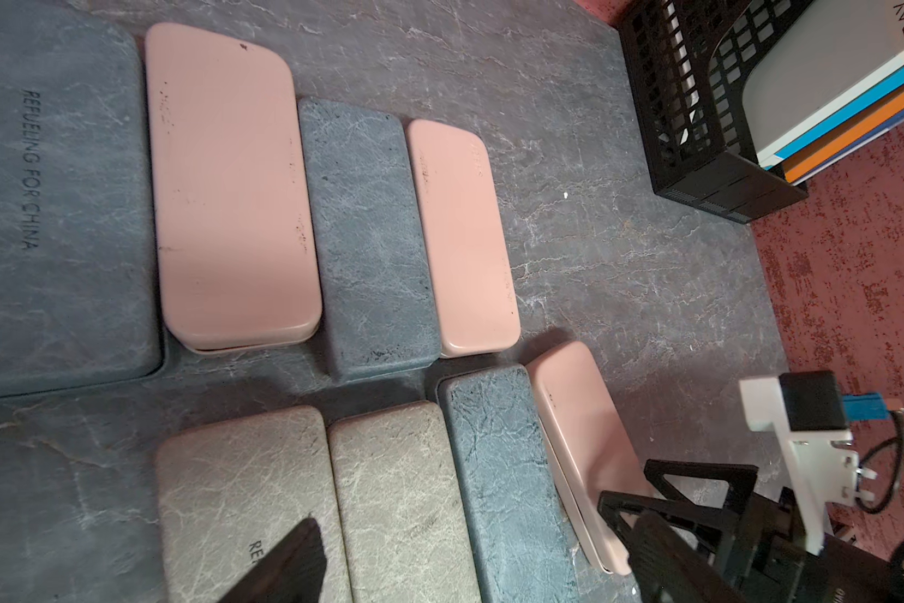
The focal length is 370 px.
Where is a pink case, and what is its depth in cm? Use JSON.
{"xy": [234, 226], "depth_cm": 18.5}
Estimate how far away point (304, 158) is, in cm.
21.3
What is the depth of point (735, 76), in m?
0.48
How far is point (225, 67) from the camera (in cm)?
20.1
